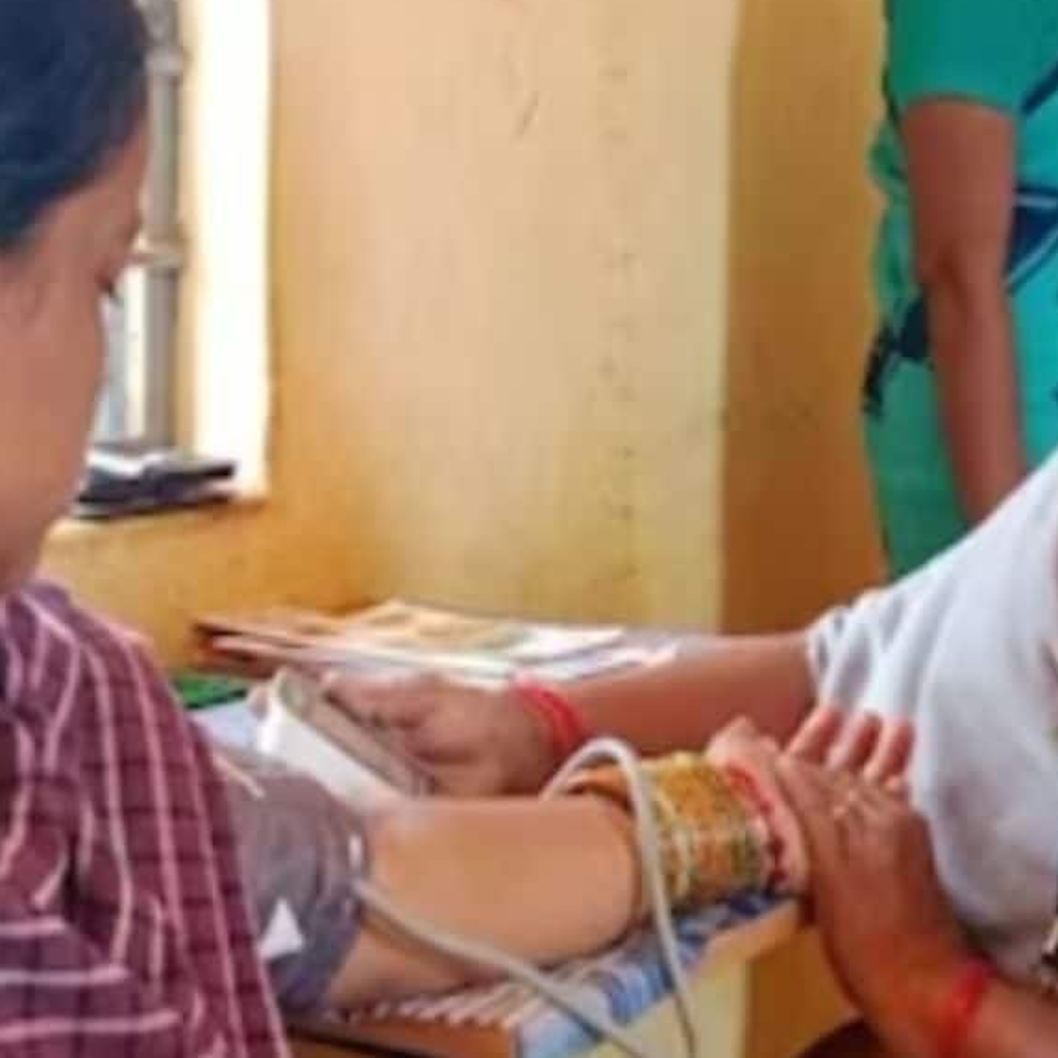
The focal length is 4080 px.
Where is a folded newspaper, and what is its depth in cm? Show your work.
Position in the image: (431, 640)
Edge pixels: (204, 631), (670, 650)
Span in pixels = √((670 - 204)² + (650 - 631)²) = 466 px
Real span ≈ 29.7 cm
Depth = focal length · real span / span in pixels = 4080 · 29.7 / 466 = 260.0 cm
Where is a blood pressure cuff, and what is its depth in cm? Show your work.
Position in the image: (295, 873)
Edge pixels: (269, 759), (322, 1007)
Span in pixels = √((322 - 269)² + (1007 - 759)²) = 254 px
Real span ≈ 12.3 cm
Depth = focal length · real span / span in pixels = 4080 · 12.3 / 254 = 197.6 cm
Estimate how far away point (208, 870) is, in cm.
184.0
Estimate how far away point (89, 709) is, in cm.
184.1
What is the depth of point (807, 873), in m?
2.174
